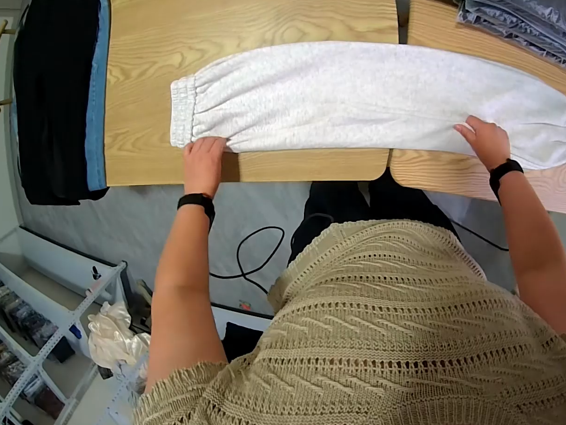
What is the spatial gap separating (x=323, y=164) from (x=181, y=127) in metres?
0.28

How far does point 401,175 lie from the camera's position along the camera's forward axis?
1.675ft

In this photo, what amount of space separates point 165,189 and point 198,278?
119.9cm

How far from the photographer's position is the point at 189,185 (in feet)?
1.61

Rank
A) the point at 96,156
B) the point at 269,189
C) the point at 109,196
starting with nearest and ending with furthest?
1. the point at 96,156
2. the point at 269,189
3. the point at 109,196

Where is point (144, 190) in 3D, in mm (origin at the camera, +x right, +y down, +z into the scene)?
(-787, -114, 1481)

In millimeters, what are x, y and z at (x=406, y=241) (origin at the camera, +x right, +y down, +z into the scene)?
(151, 37, 329)

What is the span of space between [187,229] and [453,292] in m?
0.36

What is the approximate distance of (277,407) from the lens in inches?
6.22

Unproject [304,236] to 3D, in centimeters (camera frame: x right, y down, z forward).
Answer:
(4.4, 5.1, 60.2)

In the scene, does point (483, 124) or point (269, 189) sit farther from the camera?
point (269, 189)

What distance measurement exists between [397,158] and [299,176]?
0.19 meters

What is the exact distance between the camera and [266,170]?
56.5 centimetres

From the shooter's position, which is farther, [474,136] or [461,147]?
[461,147]

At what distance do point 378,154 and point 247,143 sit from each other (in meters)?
0.25

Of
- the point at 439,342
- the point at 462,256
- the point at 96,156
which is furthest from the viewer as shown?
the point at 96,156

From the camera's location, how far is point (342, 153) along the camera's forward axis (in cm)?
52.5

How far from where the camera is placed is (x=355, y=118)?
456 mm

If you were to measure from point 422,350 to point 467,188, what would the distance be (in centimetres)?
42.7

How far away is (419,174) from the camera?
0.50 metres

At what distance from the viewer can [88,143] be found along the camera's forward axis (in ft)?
1.98

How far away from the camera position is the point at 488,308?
17.9 cm

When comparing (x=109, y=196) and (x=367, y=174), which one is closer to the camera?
(x=367, y=174)
